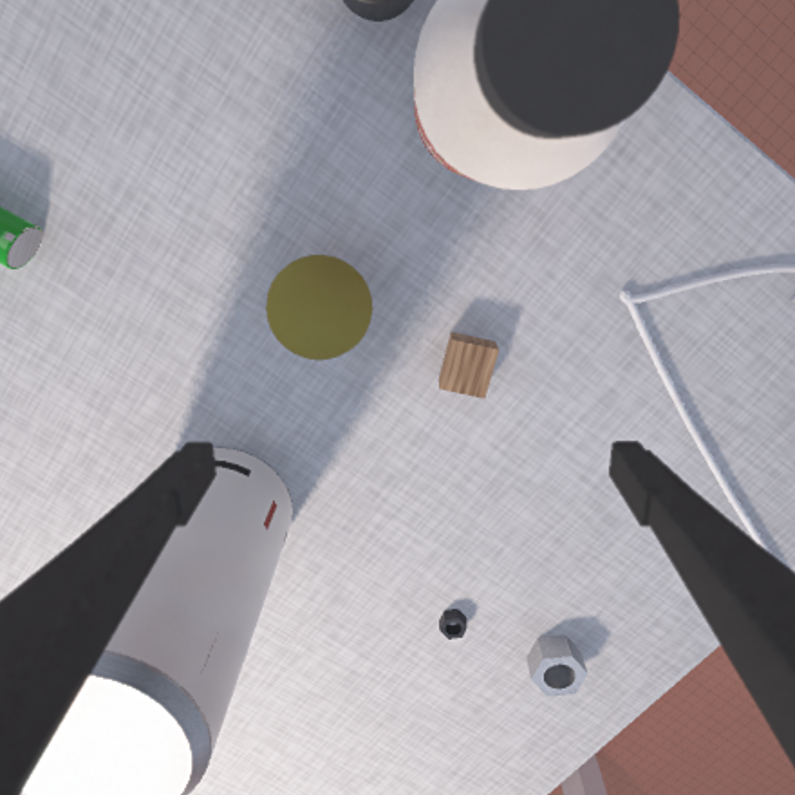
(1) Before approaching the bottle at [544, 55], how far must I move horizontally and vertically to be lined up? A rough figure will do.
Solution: Move the gripper 2 centimetres to the right and 8 centimetres up.
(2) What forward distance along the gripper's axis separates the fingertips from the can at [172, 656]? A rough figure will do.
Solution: About 2 centimetres along the axis.
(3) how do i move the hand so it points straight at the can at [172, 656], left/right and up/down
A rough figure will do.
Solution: Jog 7 centimetres to the left and 8 centimetres down.
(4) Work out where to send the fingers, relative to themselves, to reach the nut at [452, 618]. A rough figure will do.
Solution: Estimate: 2 centimetres to the right, 17 centimetres down and 12 centimetres forward.
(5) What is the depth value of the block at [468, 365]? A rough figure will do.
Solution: I'd estimate 24 centimetres.
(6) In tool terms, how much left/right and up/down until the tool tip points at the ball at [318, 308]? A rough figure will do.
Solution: Shift 3 centimetres to the left and 1 centimetre up.
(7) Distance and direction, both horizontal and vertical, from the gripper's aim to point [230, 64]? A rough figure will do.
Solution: It needs 7 centimetres to the left and 10 centimetres up.
